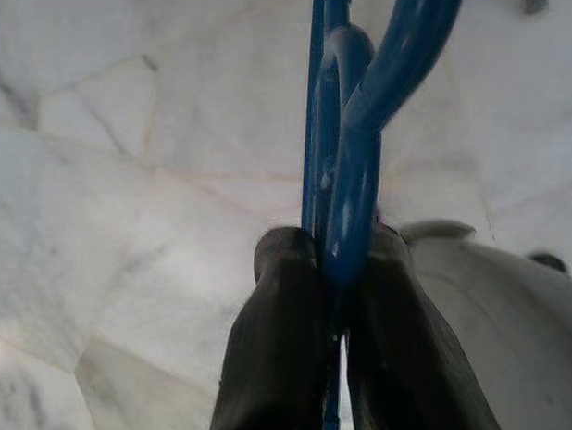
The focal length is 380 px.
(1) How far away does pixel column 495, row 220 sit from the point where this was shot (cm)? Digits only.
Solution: 57.6
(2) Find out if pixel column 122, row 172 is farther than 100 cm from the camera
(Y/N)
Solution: N
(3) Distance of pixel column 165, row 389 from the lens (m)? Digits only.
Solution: 0.669
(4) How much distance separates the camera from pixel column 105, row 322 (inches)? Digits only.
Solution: 26.1
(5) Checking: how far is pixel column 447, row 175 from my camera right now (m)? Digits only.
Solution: 0.571
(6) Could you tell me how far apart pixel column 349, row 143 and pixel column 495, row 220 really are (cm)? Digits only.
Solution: 60.3
